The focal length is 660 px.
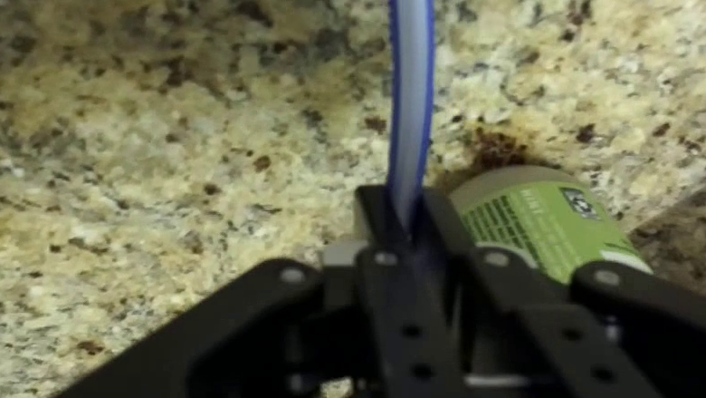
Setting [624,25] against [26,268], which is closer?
[624,25]

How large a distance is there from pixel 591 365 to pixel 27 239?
0.197 meters

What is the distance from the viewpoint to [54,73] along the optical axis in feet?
0.608

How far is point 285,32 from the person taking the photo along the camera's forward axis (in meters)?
0.191

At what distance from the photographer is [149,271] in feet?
0.815

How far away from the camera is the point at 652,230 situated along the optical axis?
278 mm

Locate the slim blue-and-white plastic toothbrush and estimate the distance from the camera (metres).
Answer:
(409, 43), 0.141 metres

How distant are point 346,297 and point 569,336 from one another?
0.040 meters

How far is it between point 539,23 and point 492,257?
10.2cm

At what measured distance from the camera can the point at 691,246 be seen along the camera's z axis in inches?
10.48

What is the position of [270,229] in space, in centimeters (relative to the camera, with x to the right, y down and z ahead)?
(-3.1, 1.1, 24.5)

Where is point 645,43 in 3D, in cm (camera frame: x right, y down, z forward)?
(9.2, -5.0, 21.8)

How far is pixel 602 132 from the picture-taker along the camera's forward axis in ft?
0.795

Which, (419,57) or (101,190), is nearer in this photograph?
(419,57)

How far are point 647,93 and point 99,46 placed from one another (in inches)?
7.05

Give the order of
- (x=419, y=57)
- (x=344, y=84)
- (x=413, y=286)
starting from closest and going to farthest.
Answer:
(x=413, y=286) → (x=419, y=57) → (x=344, y=84)

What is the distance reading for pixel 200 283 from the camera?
10.16 inches

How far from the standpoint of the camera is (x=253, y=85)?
0.202m
